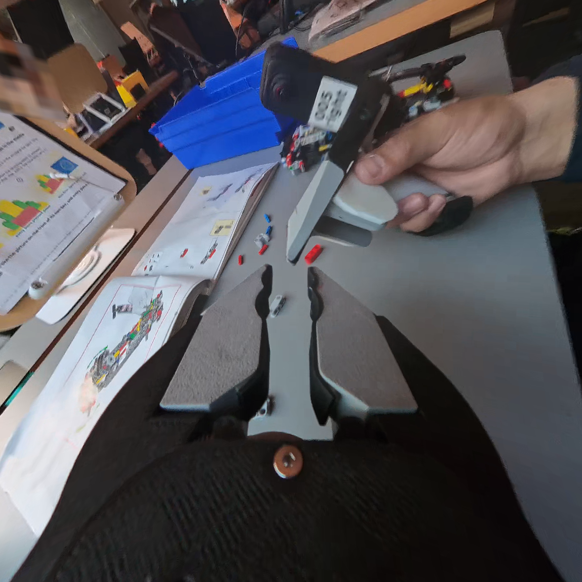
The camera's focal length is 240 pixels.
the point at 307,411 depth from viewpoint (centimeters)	19
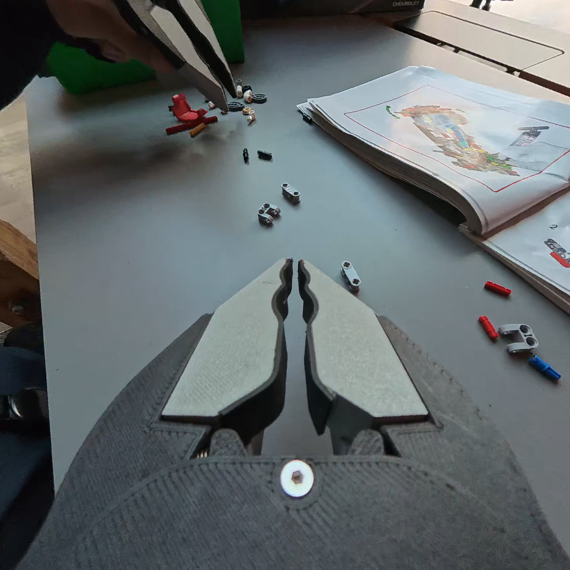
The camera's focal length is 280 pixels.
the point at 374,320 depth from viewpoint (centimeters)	9
